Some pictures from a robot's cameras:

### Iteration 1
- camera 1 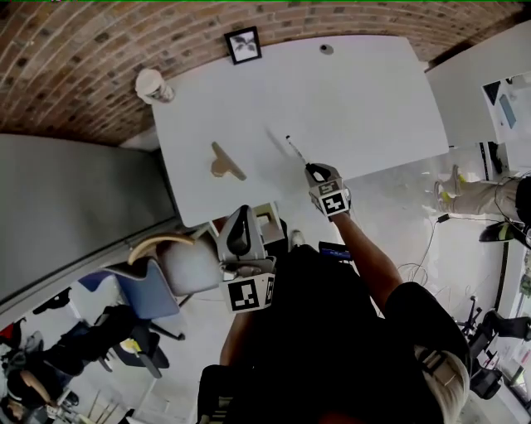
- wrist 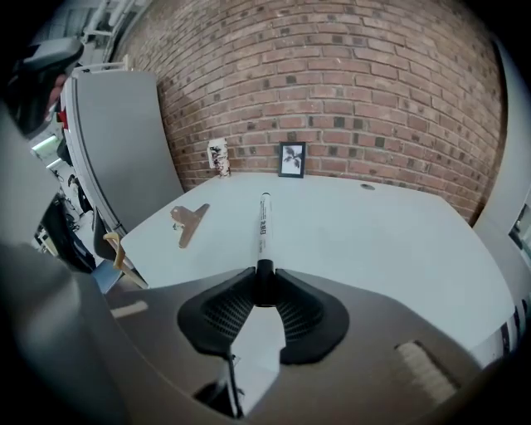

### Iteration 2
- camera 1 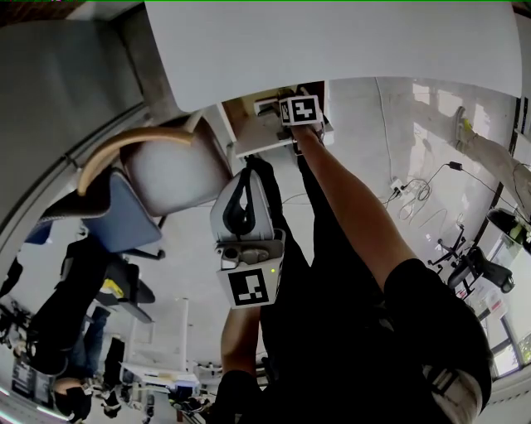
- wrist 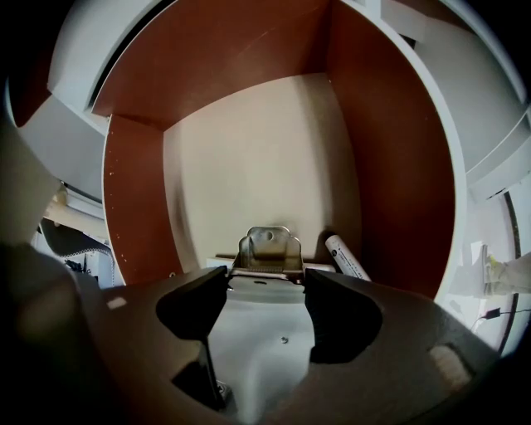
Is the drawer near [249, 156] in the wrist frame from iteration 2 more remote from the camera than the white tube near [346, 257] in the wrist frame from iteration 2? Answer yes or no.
yes
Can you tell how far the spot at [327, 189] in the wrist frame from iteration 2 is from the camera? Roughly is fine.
about 0.12 m
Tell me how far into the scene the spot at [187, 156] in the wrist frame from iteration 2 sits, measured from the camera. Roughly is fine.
about 0.16 m
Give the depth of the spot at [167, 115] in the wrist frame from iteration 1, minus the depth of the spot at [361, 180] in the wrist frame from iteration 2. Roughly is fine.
0.47 m
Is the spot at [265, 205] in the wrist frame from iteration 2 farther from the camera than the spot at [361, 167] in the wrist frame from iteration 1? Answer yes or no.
no
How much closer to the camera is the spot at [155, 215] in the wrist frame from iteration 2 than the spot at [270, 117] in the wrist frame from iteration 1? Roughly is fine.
0.30 m
